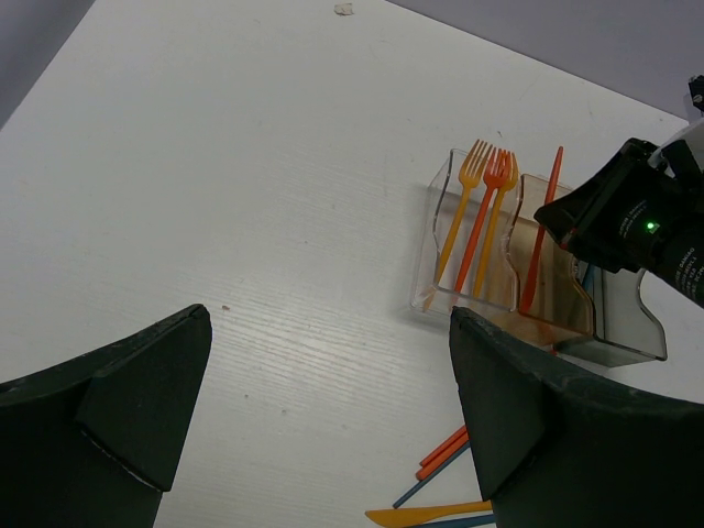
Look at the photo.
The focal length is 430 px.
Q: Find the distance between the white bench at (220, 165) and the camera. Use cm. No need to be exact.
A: Roughly 44 cm.
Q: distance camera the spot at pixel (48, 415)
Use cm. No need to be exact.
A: Roughly 7 cm.
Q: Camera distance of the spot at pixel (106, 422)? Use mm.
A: Roughly 86 mm.
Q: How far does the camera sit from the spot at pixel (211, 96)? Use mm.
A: Roughly 472 mm.
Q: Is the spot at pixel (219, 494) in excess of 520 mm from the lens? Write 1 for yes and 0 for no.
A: 0
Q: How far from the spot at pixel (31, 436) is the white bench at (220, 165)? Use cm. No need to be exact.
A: Roughly 41 cm.
